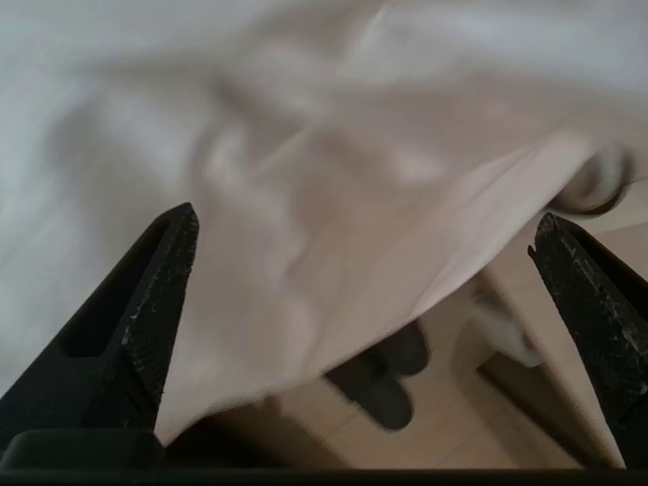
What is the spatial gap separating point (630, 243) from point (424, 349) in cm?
56.5

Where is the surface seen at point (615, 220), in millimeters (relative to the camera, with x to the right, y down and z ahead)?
(187, -15, 270)

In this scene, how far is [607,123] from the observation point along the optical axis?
0.255m

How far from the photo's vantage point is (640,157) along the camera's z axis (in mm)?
264

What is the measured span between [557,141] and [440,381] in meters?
0.679

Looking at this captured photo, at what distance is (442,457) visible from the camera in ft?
2.862

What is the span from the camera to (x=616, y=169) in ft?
0.834

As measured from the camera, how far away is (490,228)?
0.246m

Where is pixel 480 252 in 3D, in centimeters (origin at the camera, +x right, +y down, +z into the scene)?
(9.1, 0.6, 24.7)

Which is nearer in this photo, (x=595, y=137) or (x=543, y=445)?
(x=595, y=137)

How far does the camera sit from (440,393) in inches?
33.09

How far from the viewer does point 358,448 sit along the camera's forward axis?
0.839 m

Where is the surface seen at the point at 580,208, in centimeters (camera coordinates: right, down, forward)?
(15.4, -2.1, 25.5)

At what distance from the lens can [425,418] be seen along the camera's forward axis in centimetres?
84.8

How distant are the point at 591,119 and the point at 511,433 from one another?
827 millimetres

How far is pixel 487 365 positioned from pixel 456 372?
61 millimetres

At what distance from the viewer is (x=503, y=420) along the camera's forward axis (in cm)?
87.7

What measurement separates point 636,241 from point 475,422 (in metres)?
0.705

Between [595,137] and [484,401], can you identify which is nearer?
[595,137]

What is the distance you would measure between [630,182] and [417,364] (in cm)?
61.2
